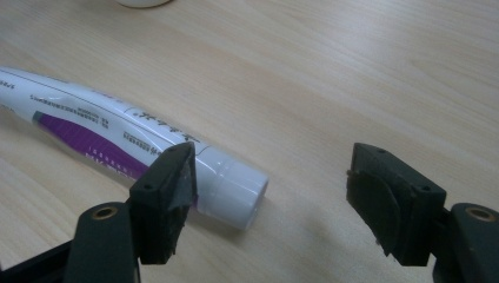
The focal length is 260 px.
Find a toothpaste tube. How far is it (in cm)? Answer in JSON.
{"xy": [113, 132], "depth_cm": 12.3}
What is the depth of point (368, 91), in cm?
16.8
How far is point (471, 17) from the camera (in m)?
0.203
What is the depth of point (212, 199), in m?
0.108
